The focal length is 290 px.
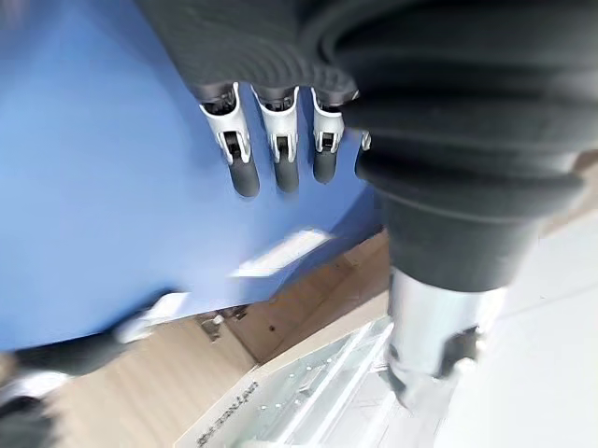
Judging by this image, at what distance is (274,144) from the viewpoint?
0.472 ft

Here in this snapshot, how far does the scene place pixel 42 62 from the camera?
3.28 inches

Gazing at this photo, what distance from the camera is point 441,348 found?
7.8 cm

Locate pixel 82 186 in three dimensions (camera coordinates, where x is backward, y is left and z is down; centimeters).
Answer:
(-12.5, 9.5, -2.3)

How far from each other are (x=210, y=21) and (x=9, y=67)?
0.067 metres

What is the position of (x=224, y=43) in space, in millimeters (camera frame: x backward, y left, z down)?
(-66, 18, -45)

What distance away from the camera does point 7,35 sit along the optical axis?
0.247 feet

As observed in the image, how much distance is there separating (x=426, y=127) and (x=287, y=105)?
8.6cm

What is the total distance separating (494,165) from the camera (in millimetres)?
51

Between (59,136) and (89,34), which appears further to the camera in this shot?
(59,136)

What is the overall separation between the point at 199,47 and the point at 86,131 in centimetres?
6.6

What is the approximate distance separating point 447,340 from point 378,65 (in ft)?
0.216

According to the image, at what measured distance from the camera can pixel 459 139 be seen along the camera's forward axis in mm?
50

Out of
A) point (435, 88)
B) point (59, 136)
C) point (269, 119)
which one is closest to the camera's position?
point (435, 88)

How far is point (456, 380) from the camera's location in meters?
0.083

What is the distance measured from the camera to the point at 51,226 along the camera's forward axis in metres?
0.134

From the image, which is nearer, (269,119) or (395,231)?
(395,231)

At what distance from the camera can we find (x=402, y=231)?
69 mm

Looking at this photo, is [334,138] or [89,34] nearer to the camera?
[89,34]

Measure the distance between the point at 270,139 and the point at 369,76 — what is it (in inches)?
3.74

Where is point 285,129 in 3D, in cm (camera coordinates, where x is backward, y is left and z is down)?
(-13.6, 0.9, -5.2)

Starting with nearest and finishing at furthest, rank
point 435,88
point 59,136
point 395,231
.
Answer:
point 435,88 < point 395,231 < point 59,136

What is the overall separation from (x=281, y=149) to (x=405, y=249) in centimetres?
9.7
